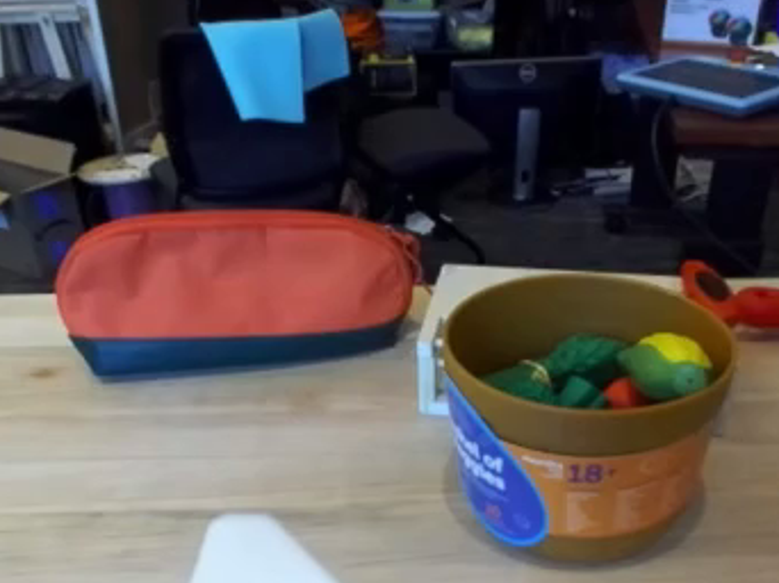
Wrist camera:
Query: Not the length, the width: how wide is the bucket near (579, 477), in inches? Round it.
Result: The estimated width of the bucket near (579, 477) is 5 inches.
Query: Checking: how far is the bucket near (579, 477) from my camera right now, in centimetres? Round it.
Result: In camera coordinates, the bucket near (579, 477) has a depth of 37 centimetres.
